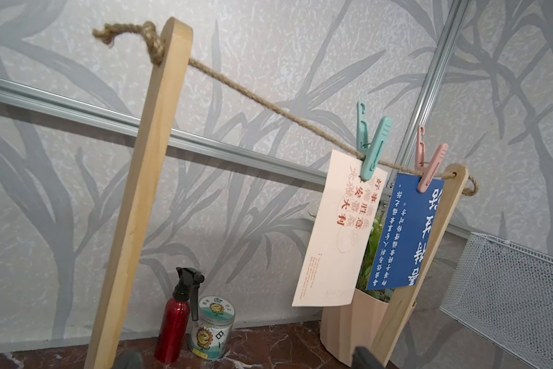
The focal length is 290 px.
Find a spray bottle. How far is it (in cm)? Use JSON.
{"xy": [176, 313], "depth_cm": 51.8}
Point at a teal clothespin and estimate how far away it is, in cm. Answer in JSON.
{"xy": [371, 150], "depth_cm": 27.5}
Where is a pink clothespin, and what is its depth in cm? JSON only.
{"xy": [428, 169], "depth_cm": 34.4}
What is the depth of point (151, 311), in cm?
62.4
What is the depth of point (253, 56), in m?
0.571
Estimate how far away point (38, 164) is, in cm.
45.0
